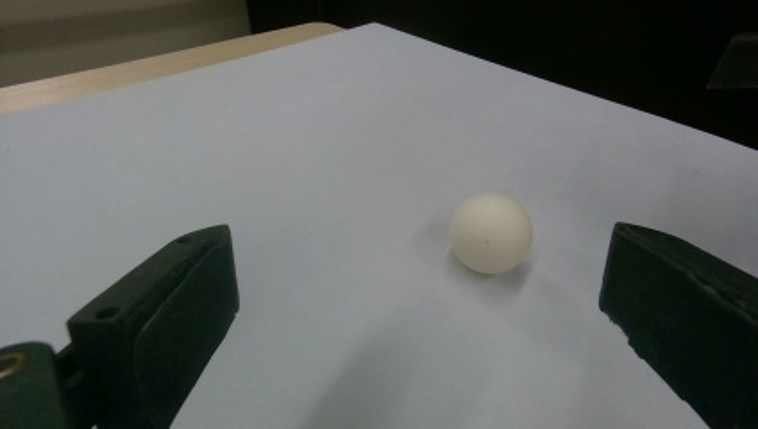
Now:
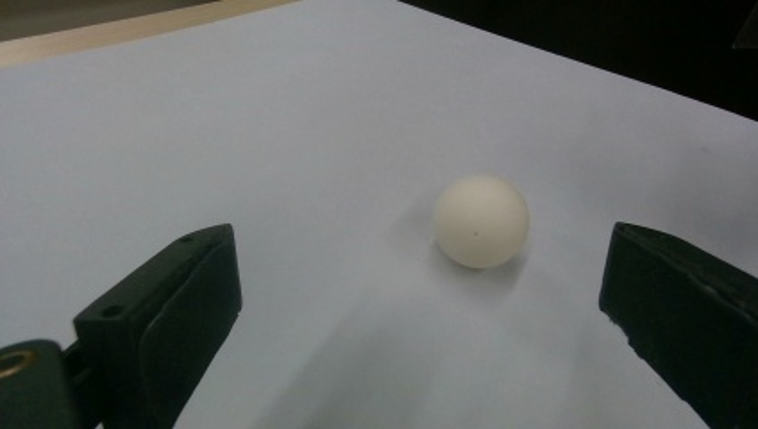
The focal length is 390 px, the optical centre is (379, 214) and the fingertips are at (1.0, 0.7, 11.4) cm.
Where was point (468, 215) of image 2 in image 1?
[480, 226]
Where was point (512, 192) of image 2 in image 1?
[519, 207]
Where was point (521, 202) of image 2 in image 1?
[526, 216]
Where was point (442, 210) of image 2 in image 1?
[456, 222]
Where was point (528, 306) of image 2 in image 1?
[534, 308]
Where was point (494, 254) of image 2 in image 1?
[503, 261]
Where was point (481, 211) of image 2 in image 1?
[492, 223]
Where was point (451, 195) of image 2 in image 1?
[465, 210]
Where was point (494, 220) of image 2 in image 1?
[503, 231]
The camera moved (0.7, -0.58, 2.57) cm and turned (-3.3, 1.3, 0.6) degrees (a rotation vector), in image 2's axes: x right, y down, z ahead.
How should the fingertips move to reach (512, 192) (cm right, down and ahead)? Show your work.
Same point in image 1: (519, 207)
Lens distortion: small
With the camera's turn undone = (519, 207) rotated by (3.3, -1.3, -0.6) degrees = (509, 183)
Parallax in y = 183 - 192 = -9 px, too small to triangulate
Depth by eye ≈ 15.9 cm
Right of the camera = (x - centre x) × depth / focal length = (512 - 379) × 15.9 / 390 = 5.4 cm
Down from the camera = (y - centre y) × depth / focal length = (192 - 214) × 15.9 / 390 = -0.9 cm
Offset = (right, down, depth) - fingertips = (5.4, -0.9, 15.9) - (1.0, 0.7, 11.4) = (4.4, -1.6, 4.5) cm
Between the fingers? no
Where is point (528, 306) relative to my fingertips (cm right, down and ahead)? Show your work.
Same point in image 1: (534, 308)
Lens distortion: small
With the camera's turn undone = (534, 308) rotated by (3.3, -1.3, -0.6) degrees = (523, 282)
Parallax in y = 282 - 306 = -24 px
Pixels from centre = 282 - 214 = 68 px
Depth = (focal length × move down - pixels from centre × move ahead) / parallax = (390 × (-0.58) - 68 × 2.57) / (-24) = (-226.2 - 174.76) / (-24) = -400.96 / (-24) = 16.7 cm
Right of the camera = (x - centre x) × depth / focal length = (528 - 379) × 16.7 / 390 = 6.4 cm
Down from the camera = (y - centre y) × depth / focal length = (306 - 214) × 16.7 / 390 = 3.9 cm
Offset = (right, down, depth) - fingertips = (6.4, 3.9, 16.7) - (1.0, 0.7, 11.4) = (5.4, 3.2, 5.3) cm
Between the fingers? no
